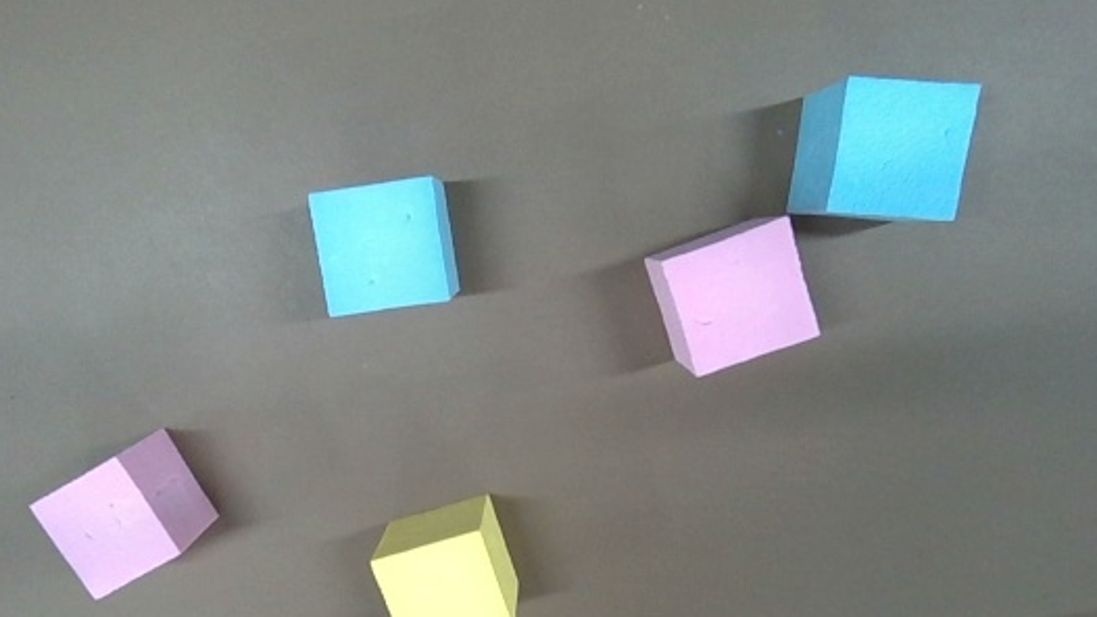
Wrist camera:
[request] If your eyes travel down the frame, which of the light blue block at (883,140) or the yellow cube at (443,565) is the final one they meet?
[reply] the yellow cube
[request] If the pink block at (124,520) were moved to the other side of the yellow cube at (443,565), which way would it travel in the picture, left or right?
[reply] right
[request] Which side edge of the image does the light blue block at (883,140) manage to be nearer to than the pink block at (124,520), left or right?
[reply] right
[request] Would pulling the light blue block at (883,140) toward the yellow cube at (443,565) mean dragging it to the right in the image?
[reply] no
